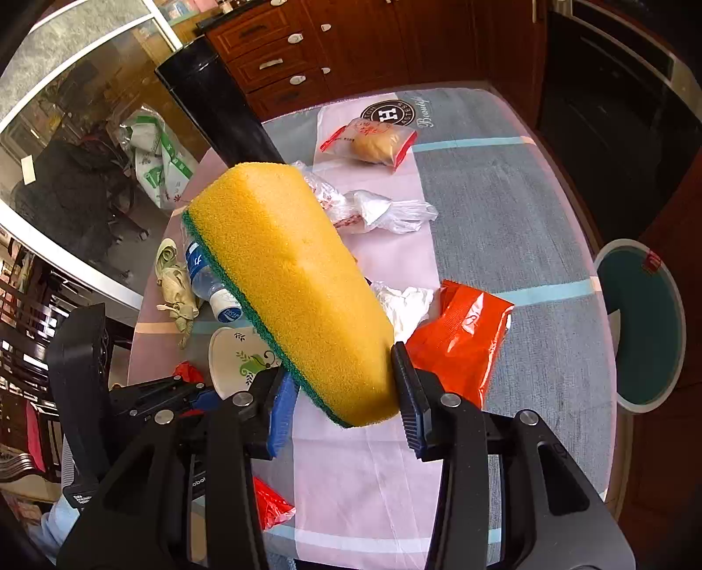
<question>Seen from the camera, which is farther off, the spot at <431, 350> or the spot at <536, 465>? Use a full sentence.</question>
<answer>Comparing the spot at <431, 350> with the spot at <536, 465>, the object at greater depth is the spot at <431, 350>.</answer>
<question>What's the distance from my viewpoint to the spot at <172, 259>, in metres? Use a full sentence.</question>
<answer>The camera sees the spot at <172, 259> at a depth of 0.294 metres.</answer>
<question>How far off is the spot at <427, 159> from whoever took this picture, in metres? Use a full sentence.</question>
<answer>Seen from the camera, the spot at <427, 159> lies at a depth of 0.289 metres.</answer>
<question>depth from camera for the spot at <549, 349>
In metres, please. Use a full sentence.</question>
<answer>Measured from the camera, the spot at <549, 349> is 0.172 metres away.</answer>
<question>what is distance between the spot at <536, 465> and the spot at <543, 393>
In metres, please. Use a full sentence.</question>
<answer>distance from the spot at <536, 465> to the spot at <543, 393> is roughly 0.166 metres</answer>
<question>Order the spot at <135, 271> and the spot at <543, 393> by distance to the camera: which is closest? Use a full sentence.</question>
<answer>Comparing how far the spot at <135, 271> and the spot at <543, 393> are from the camera, the nearer is the spot at <543, 393>.</answer>
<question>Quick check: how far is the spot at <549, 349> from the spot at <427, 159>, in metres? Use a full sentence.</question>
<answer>The segment joining the spot at <549, 349> and the spot at <427, 159> has a length of 0.244 metres.</answer>
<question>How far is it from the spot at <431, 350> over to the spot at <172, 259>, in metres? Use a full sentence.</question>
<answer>The distance from the spot at <431, 350> to the spot at <172, 259> is 0.316 metres.</answer>
